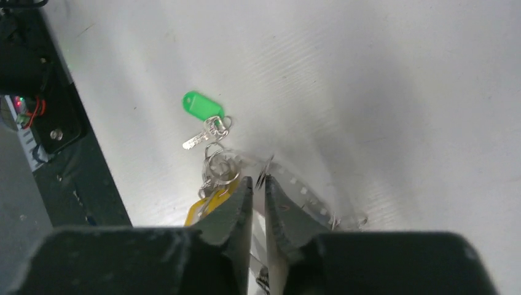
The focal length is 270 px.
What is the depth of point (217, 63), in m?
0.26
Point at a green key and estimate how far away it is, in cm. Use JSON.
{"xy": [199, 106], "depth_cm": 26.3}
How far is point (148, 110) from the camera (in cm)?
28.7
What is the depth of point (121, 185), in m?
0.31
